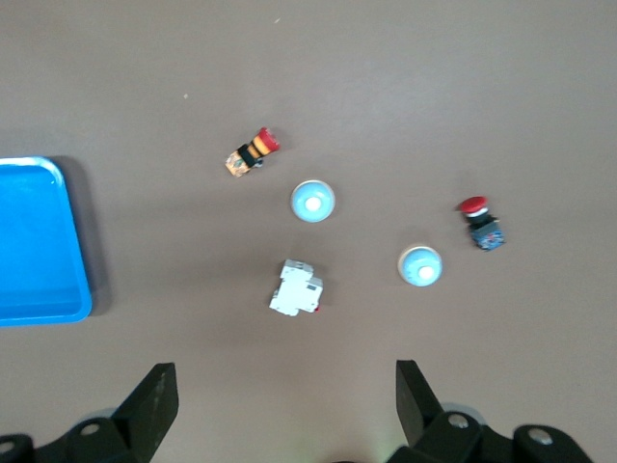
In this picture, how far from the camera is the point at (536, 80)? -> The point at (536, 80) sits about 520 millimetres away.
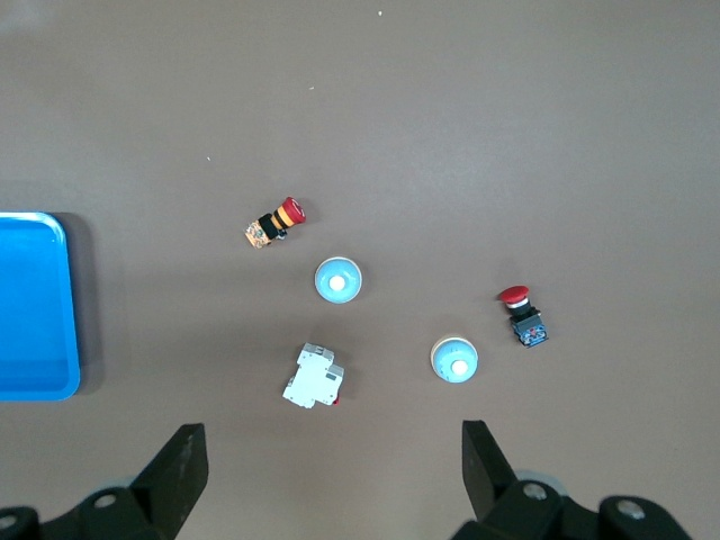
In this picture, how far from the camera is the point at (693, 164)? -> The point at (693, 164) sits about 568 millimetres away.
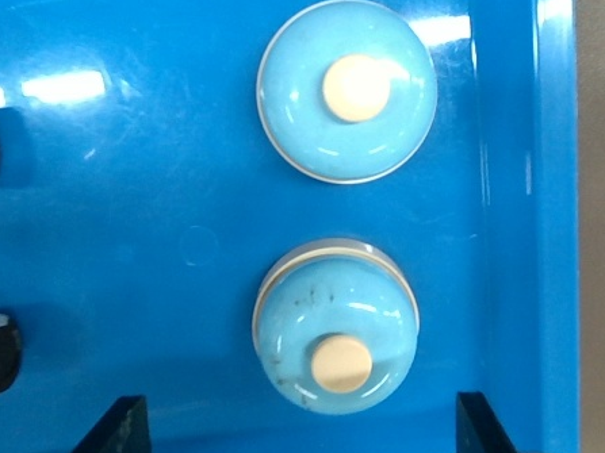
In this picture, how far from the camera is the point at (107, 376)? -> The point at (107, 376) sits about 222 millimetres away.
